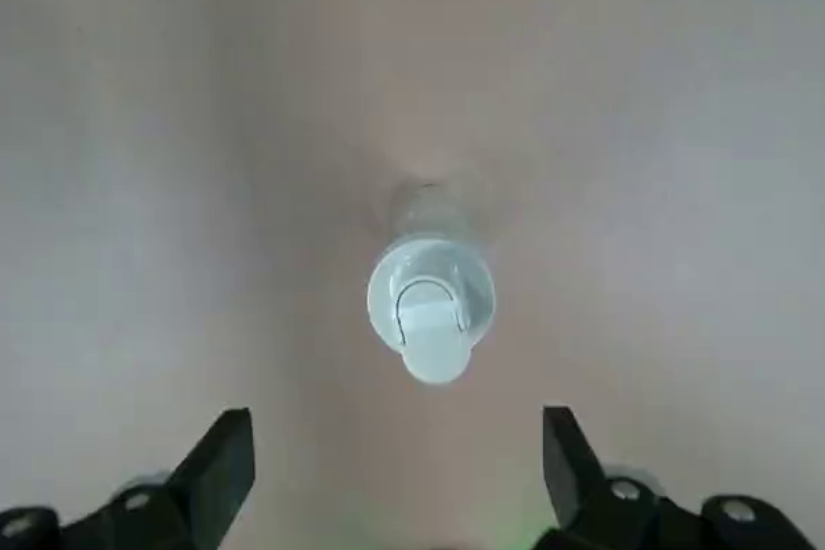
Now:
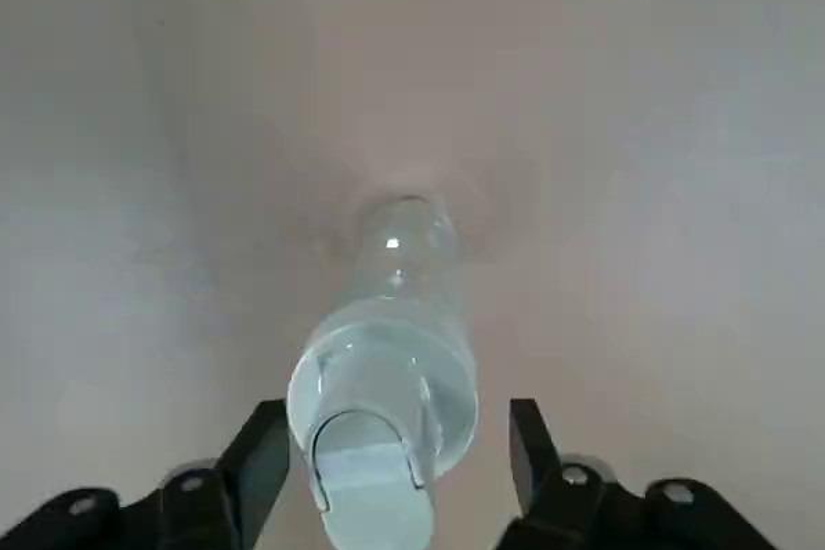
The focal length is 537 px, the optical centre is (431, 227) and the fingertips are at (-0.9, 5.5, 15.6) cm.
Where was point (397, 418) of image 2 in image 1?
[449, 285]
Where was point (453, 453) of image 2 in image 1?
[477, 331]
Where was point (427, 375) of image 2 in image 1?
[462, 274]
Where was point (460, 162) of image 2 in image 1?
[471, 155]
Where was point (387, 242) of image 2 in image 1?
[414, 215]
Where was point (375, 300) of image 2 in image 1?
[424, 231]
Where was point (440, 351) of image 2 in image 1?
[470, 260]
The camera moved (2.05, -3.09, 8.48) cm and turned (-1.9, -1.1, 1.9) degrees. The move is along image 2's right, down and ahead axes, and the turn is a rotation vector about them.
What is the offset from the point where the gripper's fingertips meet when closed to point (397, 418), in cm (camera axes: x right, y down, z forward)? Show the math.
Match in image 1: (449, 285)
Lens distortion: small
With the camera's turn undone = (449, 285) rotated by (1.9, 1.1, -1.9) degrees = (461, 266)
Shift in y = 266 - 418 = -152 px
Pixels from centre = 266 - 227 = 39 px
Depth = (focal length * move down - pixels from centre * move ahead) / shift = (537 * (-3.09) - 39 * 8.48) / (-152) = (-1659.33 - 330.72) / (-152) = -1990.05 / (-152) = 13.1 cm
Right of the camera = (x - centre x) * depth / focal length = (397 - 431) * 13.1 / 537 = -0.8 cm
Down from the camera = (y - centre y) * depth / focal length = (418 - 227) * 13.1 / 537 = 4.7 cm
From the fingertips = (right, down, depth) - fingertips = (-0.8, 4.7, 13.1) - (-0.9, 5.5, 15.6) = (0.1, -0.8, -2.5) cm
Would closing now pinch that exact spot? maybe
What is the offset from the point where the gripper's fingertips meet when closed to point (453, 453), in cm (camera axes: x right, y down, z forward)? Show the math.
Match in image 1: (477, 331)
Lens distortion: small
With the camera's turn undone = (477, 331) rotated by (1.9, 1.1, -1.9) degrees = (490, 311)
Shift in y = 311 - 453 = -142 px
Pixels from centre = 311 - 227 = 84 px
Depth = (focal length * move down - pixels from centre * move ahead) / shift = (537 * (-3.09) - 84 * 8.48) / (-142) = (-1659.33 - 712.32) / (-142) = -2371.65 / (-142) = 16.7 cm
Right of the camera = (x - centre x) * depth / focal length = (453 - 431) * 16.7 / 537 = 0.7 cm
Down from the camera = (y - centre y) * depth / focal length = (453 - 227) * 16.7 / 537 = 7.0 cm
From the fingertips = (right, down, depth) - fingertips = (0.7, 7.0, 16.7) - (-0.9, 5.5, 15.6) = (1.6, 1.5, 1.1) cm
Would closing now pinch that exact spot? maybe
